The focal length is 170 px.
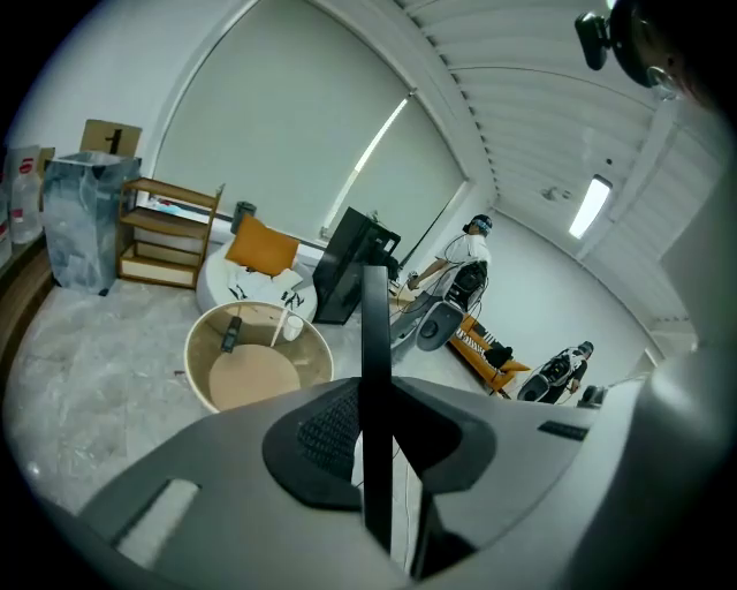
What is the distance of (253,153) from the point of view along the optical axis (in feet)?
3.460

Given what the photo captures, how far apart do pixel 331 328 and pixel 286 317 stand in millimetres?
826

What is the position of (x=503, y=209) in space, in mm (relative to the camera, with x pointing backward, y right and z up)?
(-2753, 2632, 1687)

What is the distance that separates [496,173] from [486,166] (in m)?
0.241

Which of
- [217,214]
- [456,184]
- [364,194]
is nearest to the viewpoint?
[217,214]

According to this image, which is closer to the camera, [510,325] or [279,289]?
[279,289]

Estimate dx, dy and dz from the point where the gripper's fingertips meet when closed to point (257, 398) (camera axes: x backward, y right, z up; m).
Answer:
(-0.536, -0.531, -0.427)

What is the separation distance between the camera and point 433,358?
2246 mm

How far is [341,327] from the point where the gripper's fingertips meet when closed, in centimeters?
172.9

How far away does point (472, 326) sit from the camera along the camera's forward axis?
2993 mm

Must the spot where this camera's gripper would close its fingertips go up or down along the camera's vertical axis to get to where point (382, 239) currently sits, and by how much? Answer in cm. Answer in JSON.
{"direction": "up", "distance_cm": 50.0}

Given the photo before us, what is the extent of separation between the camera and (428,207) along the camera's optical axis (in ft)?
8.199

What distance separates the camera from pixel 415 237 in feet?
9.207

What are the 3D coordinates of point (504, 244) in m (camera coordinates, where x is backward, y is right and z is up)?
(-2.813, 2.589, 0.953)

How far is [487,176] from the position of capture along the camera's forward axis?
2306 millimetres

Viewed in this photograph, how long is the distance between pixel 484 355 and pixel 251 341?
10.167 feet

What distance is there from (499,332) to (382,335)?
3.614 meters

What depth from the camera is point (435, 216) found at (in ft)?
8.838

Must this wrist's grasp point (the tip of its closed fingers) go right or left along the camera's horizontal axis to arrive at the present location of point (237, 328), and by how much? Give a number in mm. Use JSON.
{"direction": "left", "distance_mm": 550}

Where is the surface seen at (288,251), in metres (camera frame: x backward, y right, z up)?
(-1.432, -0.731, 0.375)

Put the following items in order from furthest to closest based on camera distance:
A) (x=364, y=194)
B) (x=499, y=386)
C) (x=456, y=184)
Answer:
(x=456, y=184), (x=499, y=386), (x=364, y=194)

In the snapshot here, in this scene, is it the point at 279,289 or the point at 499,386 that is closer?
the point at 279,289

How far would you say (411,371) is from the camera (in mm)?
1790

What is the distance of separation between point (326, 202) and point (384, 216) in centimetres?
82.0

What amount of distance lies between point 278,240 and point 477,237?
166.6cm

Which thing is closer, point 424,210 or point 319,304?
point 319,304

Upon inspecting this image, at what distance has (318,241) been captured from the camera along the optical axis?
6.454 feet
